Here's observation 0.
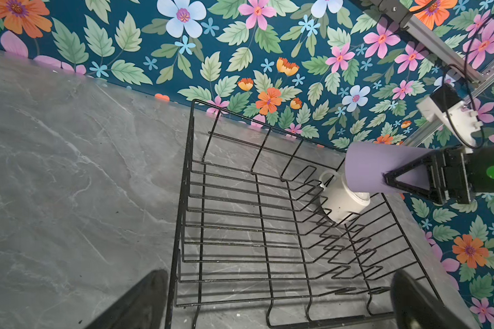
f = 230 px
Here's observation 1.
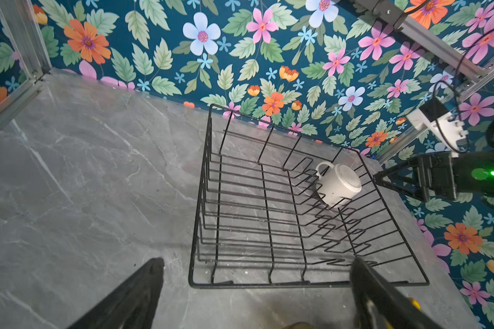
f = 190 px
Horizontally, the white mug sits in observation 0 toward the right.
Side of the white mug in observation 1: right.
